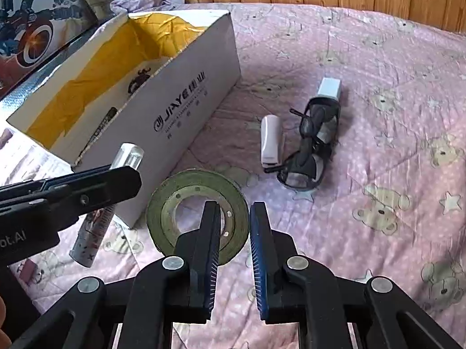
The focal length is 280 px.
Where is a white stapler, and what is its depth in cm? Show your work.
Pixel: (272, 141)
Edge pixels: (271, 114), (271, 166)
Size in the image = 166 - 114 = 52 px
True size ≈ 6.1 cm
Distance from the camera = focal length · true size / size in the image = 280 · 6.1 / 52 = 32.8 cm
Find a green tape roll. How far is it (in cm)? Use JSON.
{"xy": [184, 220], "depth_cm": 29.5}
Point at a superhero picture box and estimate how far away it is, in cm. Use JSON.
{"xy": [25, 23], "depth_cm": 62.3}
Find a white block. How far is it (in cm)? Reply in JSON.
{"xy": [330, 90], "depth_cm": 37.3}
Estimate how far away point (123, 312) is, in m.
0.064
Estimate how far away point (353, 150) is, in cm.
32.2
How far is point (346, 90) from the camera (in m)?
0.393
